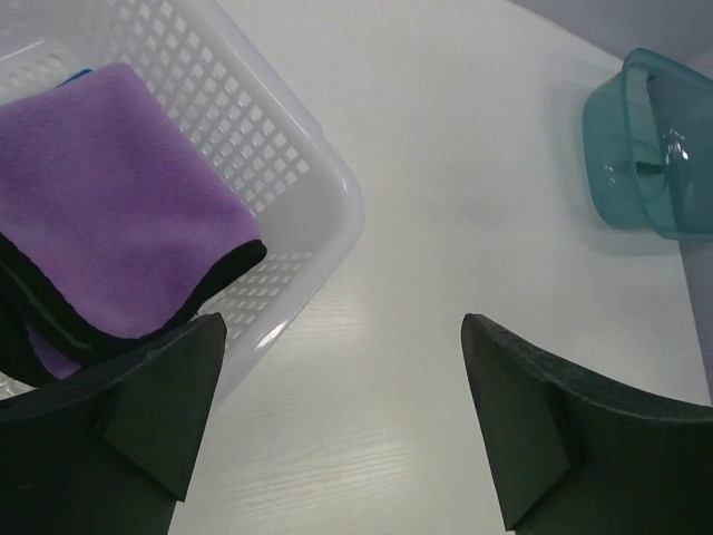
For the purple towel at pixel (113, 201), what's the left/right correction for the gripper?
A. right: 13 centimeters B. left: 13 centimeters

B

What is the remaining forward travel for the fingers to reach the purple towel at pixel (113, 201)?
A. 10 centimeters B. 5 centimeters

A

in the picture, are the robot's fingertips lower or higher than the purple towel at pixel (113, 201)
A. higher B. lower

B

